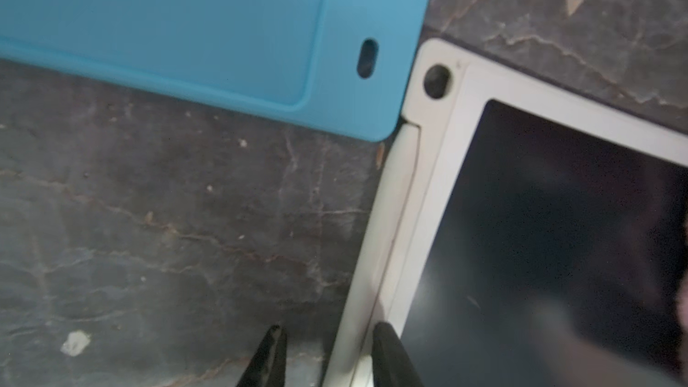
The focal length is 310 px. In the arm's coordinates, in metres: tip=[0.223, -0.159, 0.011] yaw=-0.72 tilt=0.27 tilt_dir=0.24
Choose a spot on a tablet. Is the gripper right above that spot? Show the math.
Tablet: pixel (523, 261)
Going straight down, the gripper lands at: (324, 338)
Error right in the image ~ 0.064 m
Error up in the image ~ 0.021 m
Image right, in the arm's axes = (cos(yaw), sin(yaw)) = (cos(-0.72), sin(-0.72)) = (0.752, -0.659)
Image up, in the arm's axes = (-sin(yaw), cos(yaw)) = (0.659, 0.752)
Move = error right * image right + error up * image up = 0.064 * (0.752, -0.659) + 0.021 * (0.659, 0.752) = (0.062, -0.026) m
New position = tip + move = (0.223, -0.159) + (0.062, -0.026) = (0.285, -0.185) m
Length of the move = sqrt(0.062**2 + (-0.026)**2) = 0.067 m
Lined up (within 0.02 m)? 0.067 >= 0.02, so no
